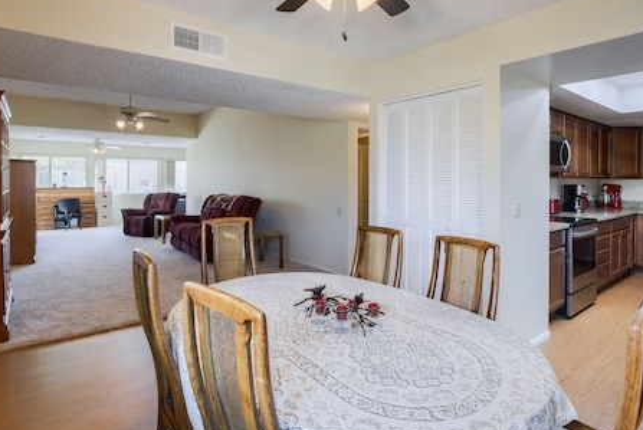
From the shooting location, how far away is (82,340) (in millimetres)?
3370

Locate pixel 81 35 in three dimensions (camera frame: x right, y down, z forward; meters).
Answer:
(-1.38, -1.05, 2.21)

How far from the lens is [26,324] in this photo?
144 inches

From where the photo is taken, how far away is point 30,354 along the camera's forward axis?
3.14 metres

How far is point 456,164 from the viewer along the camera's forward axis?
284 cm

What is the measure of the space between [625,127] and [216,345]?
616cm

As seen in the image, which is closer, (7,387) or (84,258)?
(7,387)

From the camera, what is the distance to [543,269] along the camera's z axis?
3.05 meters

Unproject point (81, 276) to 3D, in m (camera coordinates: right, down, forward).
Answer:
(-3.11, 0.77, 5.29)

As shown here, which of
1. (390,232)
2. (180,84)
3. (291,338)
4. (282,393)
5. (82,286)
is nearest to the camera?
(282,393)

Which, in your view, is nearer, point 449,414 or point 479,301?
point 449,414

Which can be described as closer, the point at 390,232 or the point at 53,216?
the point at 390,232

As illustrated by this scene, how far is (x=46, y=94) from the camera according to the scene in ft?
21.5

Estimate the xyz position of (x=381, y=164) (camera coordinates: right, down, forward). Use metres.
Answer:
(0.58, -0.49, 3.49)

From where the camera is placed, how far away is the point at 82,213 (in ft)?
34.1

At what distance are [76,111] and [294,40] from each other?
6.15 meters

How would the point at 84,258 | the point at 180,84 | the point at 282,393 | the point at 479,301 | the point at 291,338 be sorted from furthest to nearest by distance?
1. the point at 84,258
2. the point at 180,84
3. the point at 479,301
4. the point at 291,338
5. the point at 282,393

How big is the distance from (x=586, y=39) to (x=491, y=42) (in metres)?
0.61

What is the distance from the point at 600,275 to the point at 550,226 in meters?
1.51

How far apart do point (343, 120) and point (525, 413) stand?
4274 mm

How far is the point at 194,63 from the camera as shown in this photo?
2.57 metres

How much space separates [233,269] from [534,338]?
2420 mm

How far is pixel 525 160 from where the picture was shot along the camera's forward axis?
2.81 meters
